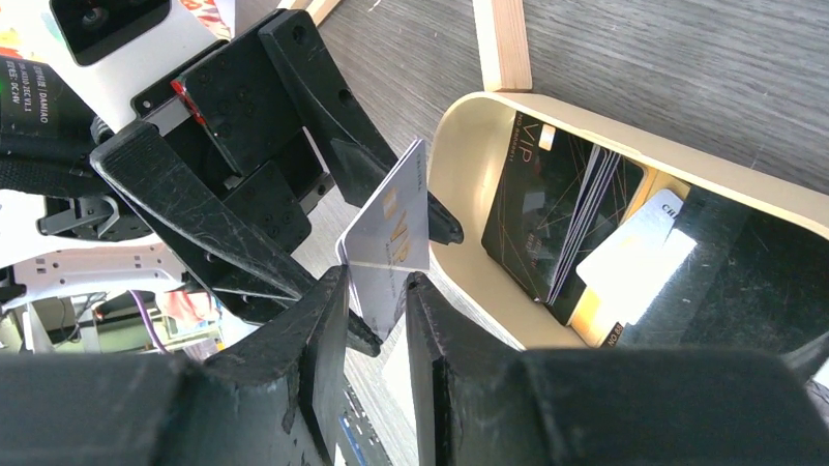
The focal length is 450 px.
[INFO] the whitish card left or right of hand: right
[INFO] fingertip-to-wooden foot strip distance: 14.4 cm
